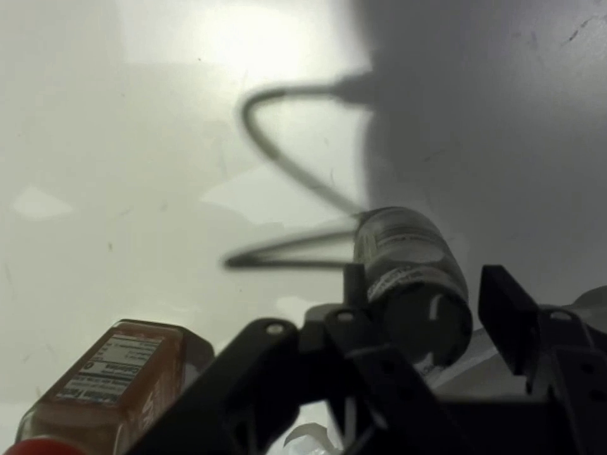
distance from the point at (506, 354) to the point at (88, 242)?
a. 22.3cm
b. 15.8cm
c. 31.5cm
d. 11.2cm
a
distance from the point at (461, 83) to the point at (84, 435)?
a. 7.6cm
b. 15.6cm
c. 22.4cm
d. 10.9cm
c
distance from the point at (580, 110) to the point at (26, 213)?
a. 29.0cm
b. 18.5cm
a
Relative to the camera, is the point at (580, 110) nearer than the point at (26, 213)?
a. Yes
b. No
a
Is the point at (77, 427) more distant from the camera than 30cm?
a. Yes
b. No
b
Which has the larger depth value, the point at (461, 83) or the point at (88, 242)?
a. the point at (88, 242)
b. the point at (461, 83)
a
